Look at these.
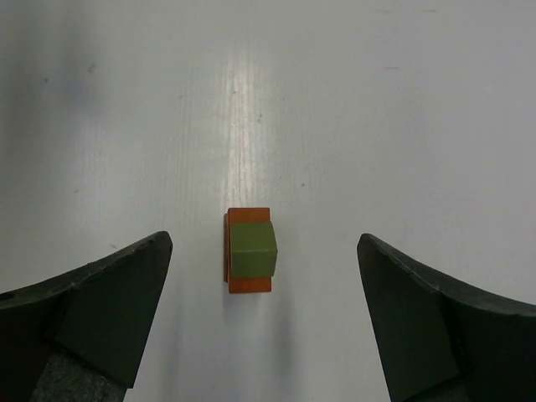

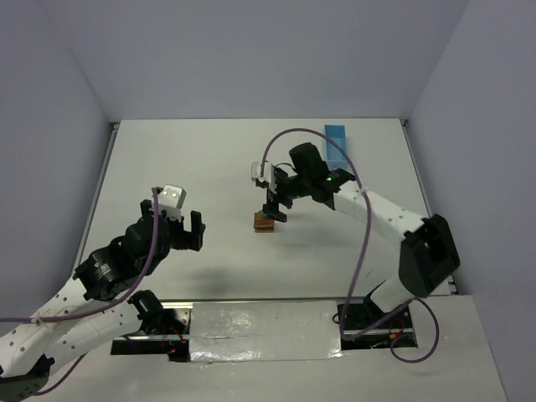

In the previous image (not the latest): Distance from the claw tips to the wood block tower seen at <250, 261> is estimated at 71 mm.
